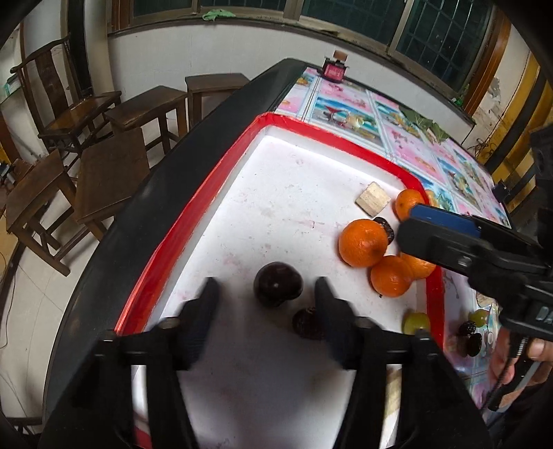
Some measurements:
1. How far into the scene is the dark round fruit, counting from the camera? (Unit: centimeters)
11.5
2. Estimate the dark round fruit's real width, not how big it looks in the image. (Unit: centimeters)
2.8
